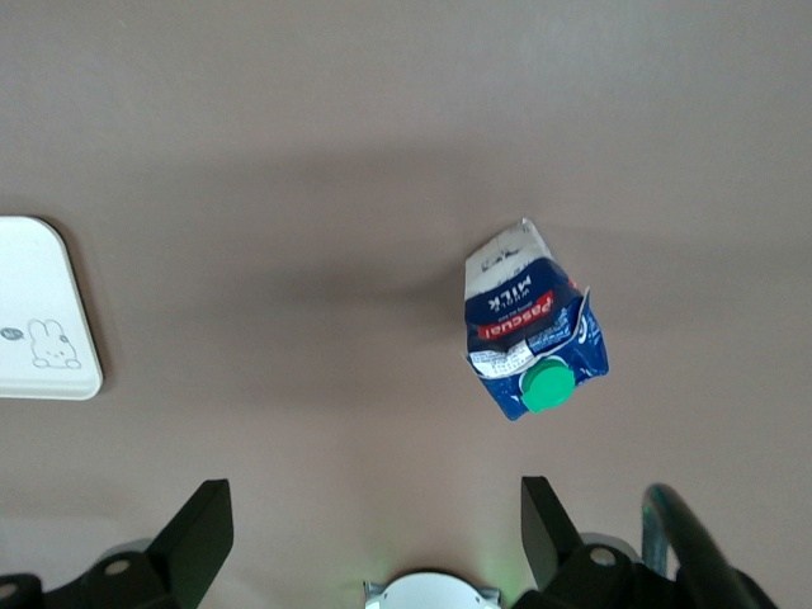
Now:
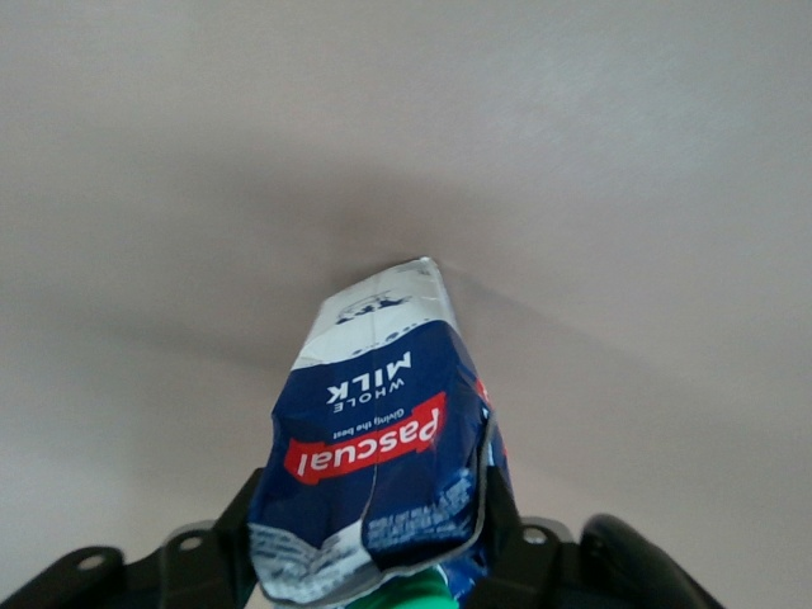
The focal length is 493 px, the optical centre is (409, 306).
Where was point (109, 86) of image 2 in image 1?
[276, 223]
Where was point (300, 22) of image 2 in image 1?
[375, 149]
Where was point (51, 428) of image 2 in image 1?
[295, 435]
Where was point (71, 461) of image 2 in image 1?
[312, 452]
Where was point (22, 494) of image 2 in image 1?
[288, 482]
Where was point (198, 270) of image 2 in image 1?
[358, 309]
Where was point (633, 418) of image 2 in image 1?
[656, 305]
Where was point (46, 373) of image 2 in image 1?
[283, 403]
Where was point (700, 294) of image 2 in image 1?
[670, 216]
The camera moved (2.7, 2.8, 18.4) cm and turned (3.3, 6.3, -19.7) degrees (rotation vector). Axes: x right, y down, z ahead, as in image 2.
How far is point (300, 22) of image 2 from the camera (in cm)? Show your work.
Same point in image 1: (375, 149)
Lens distortion: small
Without the rotation = (375, 149) rotated by (-3.3, -6.3, 19.7) degrees = (372, 167)
Disparity in y = 167 − 22 = 145 px
Pixels from centre = 167 − 306 = -139 px
Depth = (focal length × move down − pixels from centre × move ahead) ÷ disparity = (493 × 2.8 − (-139) × 18.4) ÷ 145 = (1380.4 − (-2557.6)) ÷ 145 = 3938 ÷ 145 = 27.2 cm
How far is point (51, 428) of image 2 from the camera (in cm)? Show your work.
Same point in image 1: (295, 435)
Lens distortion: small
Without the rotation = (295, 435) rotated by (-3.3, -6.3, 19.7) degrees = (191, 412)
Disparity in x = 191 − 51 = 140 px
Pixels from centre = 191 − 409 = -218 px
Depth = (focal length × move right − pixels from centre × move ahead) ÷ disparity = (493 × 2.7 − (-218) × 18.4) ÷ 140 = (1331.1 − (-4011.2)) ÷ 140 = 5342.3 ÷ 140 = 38.2 cm
